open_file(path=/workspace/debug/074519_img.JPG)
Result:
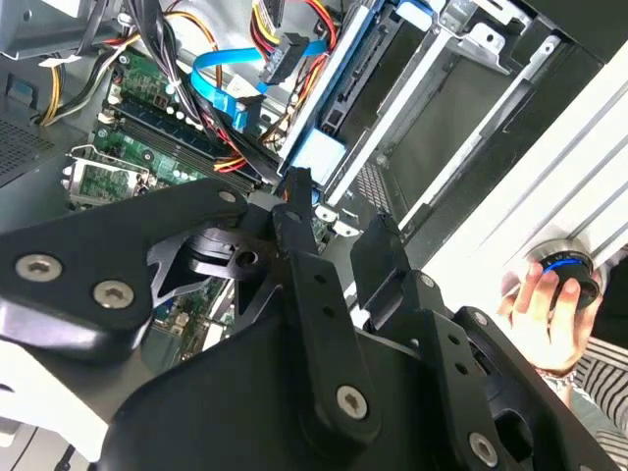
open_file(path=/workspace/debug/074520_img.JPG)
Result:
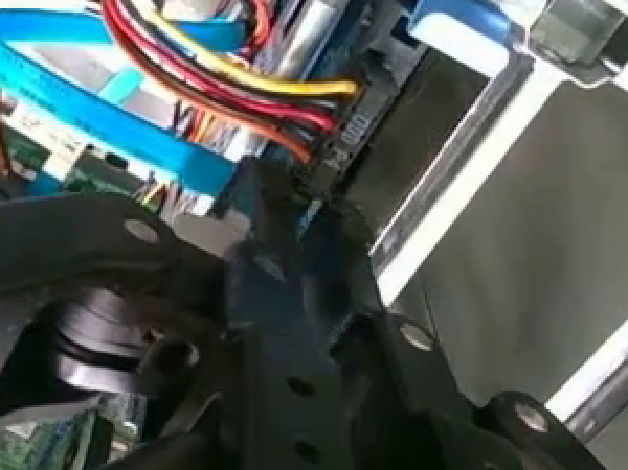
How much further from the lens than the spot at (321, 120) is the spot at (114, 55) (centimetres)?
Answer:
15.0 centimetres
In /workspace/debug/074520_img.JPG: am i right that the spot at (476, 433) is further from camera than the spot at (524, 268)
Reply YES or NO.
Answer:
NO
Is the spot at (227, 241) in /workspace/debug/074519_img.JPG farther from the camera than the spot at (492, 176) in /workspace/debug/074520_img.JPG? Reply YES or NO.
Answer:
NO
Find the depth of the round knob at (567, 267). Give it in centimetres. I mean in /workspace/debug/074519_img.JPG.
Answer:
40.3 centimetres
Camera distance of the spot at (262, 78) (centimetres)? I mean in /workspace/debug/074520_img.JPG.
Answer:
14.8 centimetres
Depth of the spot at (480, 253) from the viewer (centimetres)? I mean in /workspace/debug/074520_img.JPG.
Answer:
28.0 centimetres
